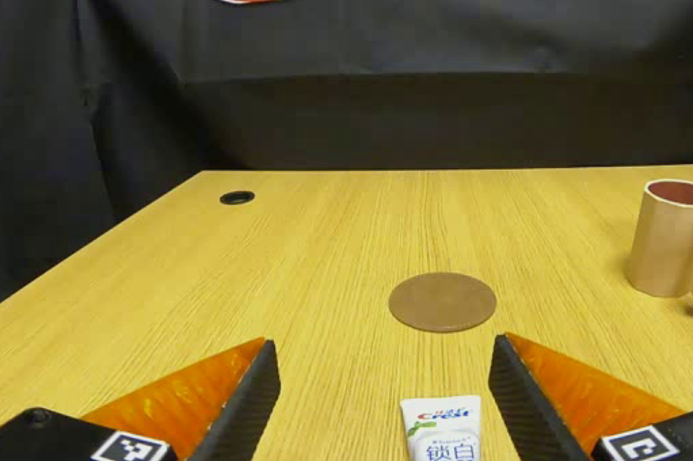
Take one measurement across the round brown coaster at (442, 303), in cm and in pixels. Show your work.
Actual size: about 8.9 cm
Opposite edges: (388, 302), (497, 302)
Size in pixels = 497 - 388 = 109 px
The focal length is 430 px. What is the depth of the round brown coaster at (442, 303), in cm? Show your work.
Depth = focal length * actual size / size in pixels = 430 * 8.9 / 109 = 35.1 cm
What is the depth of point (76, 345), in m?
0.254
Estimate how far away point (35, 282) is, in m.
0.327
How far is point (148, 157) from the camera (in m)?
0.695
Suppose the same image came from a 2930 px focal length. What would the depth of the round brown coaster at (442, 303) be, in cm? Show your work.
Depth = focal length * actual size / size in pixels = 2930 * 8.9 / 109 = 239.2 cm
